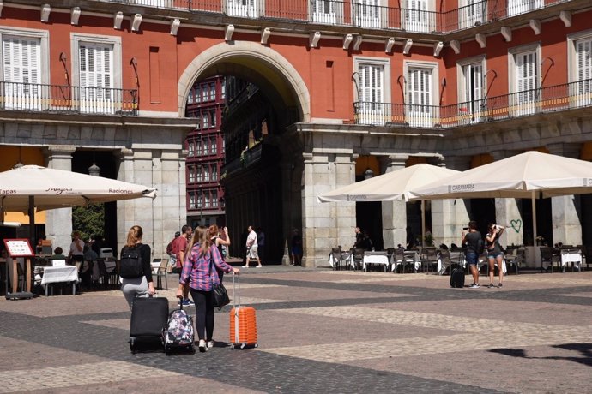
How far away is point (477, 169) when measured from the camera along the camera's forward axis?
29375mm

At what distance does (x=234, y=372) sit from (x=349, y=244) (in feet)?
94.4

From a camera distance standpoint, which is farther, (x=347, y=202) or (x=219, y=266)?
(x=347, y=202)

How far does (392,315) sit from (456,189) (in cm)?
1230

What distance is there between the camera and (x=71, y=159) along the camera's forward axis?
35.7 m

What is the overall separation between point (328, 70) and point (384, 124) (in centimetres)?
318

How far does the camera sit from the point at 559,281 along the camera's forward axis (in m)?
25.4

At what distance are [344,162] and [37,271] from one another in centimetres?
1683

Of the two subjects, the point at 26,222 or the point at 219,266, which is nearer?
the point at 219,266

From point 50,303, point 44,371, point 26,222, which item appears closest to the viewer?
point 44,371

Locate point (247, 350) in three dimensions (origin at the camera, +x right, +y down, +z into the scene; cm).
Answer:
(-60, 190, 1250)

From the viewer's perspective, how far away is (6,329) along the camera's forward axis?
1600 centimetres

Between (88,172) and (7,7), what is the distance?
640 centimetres

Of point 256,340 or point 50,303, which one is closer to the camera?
point 256,340

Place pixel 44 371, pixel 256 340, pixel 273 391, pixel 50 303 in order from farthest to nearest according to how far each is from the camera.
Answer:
pixel 50 303
pixel 256 340
pixel 44 371
pixel 273 391

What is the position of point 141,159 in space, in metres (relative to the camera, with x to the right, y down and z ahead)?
(-5.43, -1.32, 35.62)

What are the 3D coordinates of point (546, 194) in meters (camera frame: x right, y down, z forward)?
(7.74, -0.07, 31.17)

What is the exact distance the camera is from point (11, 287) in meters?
24.5

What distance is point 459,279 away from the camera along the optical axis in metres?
23.9

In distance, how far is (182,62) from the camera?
37188 millimetres

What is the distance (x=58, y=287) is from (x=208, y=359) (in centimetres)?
1451

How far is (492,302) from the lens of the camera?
19.2m

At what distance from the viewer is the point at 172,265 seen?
3397 centimetres
